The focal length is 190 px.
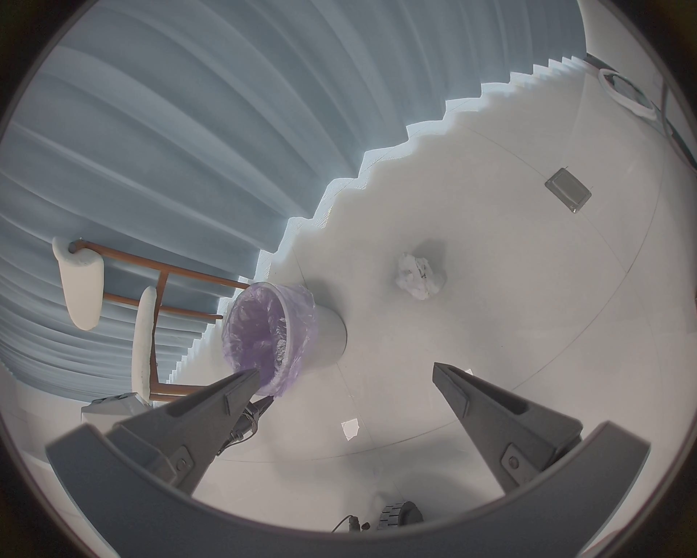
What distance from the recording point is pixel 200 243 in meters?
0.560

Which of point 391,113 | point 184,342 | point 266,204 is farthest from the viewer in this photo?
point 184,342

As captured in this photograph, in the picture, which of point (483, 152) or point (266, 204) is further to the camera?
point (266, 204)

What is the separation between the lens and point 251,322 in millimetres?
408

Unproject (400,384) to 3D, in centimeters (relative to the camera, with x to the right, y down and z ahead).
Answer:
(12.8, 25.6, 41.3)

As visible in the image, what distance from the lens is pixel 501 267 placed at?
1.191 feet

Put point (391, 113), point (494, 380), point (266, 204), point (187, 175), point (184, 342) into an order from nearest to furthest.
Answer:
1. point (494, 380)
2. point (187, 175)
3. point (391, 113)
4. point (266, 204)
5. point (184, 342)

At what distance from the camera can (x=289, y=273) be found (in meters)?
0.711

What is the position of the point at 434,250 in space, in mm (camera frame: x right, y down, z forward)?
(226, -76, 458)

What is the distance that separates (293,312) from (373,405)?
32.7cm

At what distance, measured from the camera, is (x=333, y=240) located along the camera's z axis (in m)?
0.641

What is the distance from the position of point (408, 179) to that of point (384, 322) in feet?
1.490

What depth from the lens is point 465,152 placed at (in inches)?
18.44

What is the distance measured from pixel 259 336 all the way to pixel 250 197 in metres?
0.469

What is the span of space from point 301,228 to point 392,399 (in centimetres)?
68.2

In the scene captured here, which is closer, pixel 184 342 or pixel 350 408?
pixel 350 408

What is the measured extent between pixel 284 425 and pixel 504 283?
79.0 centimetres

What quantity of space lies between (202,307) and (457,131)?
1.355 m

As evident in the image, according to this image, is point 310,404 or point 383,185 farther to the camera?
point 383,185

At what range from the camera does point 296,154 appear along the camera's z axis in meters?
0.532

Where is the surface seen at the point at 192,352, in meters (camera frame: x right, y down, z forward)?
(-1.112, 0.519, 1.053)

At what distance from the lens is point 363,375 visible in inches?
18.31

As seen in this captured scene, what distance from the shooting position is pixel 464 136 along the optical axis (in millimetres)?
480
